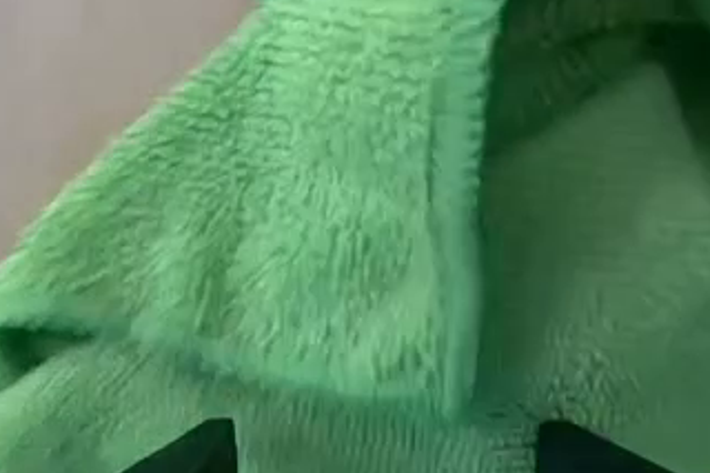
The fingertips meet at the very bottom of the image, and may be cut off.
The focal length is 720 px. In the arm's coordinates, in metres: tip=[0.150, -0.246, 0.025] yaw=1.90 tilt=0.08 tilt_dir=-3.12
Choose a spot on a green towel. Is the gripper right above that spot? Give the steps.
Green towel: at (506, 307)
Where the gripper would land: (388, 419)
Gap right in the picture ≈ 0.020 m
Gap up in the picture ≈ 0.019 m
Picture right, in the arm's axes = (cos(yaw), sin(yaw)) = (cos(1.90), sin(1.90)) = (-0.323, 0.946)
Picture up, in the arm's axes = (-sin(yaw), cos(yaw)) = (-0.946, -0.323)
Move = gap right · picture right + gap up · picture up = 0.020 · (-0.323, 0.946) + 0.019 · (-0.946, -0.323) = (-0.024, 0.013) m
New position = tip + move = (0.150, -0.246) + (-0.024, 0.013) = (0.126, -0.233) m
Length of the move = √((-0.024)² + 0.013²) = 0.027 m
Lined up (within 0.02 m)? 0.027 ≥ 0.02, so no
